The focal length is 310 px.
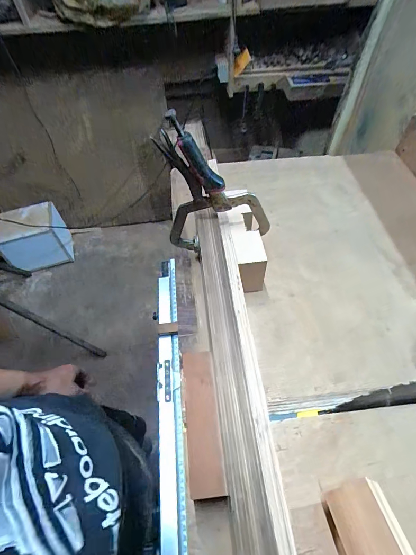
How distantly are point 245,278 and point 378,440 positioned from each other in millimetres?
286

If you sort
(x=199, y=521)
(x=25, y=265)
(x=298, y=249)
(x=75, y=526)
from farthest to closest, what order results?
(x=25, y=265) > (x=298, y=249) > (x=199, y=521) > (x=75, y=526)

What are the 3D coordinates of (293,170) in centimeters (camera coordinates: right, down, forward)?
(20.4, -25.6, 73.4)

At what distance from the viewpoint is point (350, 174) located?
0.70 metres

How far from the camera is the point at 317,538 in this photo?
35.1cm

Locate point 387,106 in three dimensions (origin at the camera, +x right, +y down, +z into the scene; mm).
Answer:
(800, -763, 1369)

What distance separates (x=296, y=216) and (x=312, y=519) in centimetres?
49.5

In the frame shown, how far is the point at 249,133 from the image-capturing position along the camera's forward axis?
183.2 cm

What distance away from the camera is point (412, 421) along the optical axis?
418mm

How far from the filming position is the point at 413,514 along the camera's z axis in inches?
14.18

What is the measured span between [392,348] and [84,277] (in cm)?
168.5

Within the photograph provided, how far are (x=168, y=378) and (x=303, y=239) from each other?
14.07 inches

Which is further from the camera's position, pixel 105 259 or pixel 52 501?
pixel 105 259

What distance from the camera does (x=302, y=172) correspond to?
0.72 meters

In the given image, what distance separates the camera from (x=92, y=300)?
1805 millimetres

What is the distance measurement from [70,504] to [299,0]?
158.0cm

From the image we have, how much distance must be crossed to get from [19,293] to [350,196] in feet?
5.63

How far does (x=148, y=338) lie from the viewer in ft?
5.57

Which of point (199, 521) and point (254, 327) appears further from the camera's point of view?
point (254, 327)

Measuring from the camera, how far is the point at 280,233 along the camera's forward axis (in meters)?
0.61

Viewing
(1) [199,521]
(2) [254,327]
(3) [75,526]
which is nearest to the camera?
(3) [75,526]

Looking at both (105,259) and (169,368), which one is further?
(105,259)

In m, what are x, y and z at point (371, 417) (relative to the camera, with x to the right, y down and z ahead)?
(0.225, 0.192, 0.424)
